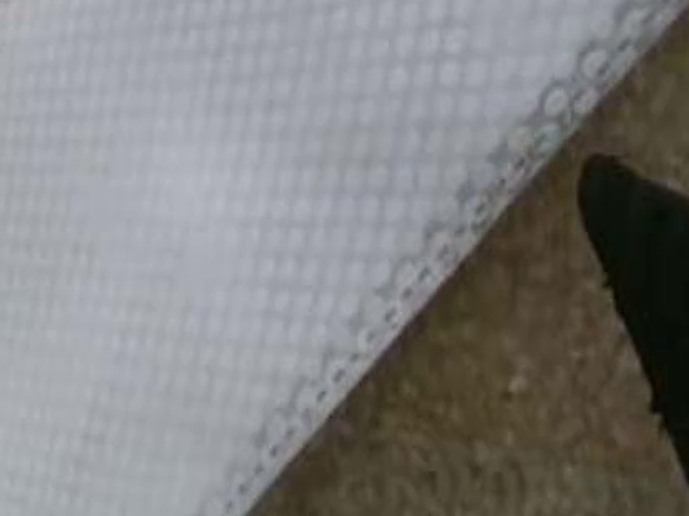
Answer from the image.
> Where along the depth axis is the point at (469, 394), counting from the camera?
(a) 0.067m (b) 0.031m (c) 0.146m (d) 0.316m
c
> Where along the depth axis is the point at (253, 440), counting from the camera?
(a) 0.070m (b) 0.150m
b
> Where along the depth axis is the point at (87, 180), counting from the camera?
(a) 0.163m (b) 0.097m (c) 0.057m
a
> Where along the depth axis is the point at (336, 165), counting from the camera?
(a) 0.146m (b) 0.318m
a
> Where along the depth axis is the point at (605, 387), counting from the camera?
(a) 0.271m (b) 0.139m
b
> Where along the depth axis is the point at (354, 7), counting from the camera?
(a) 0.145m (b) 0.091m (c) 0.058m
a
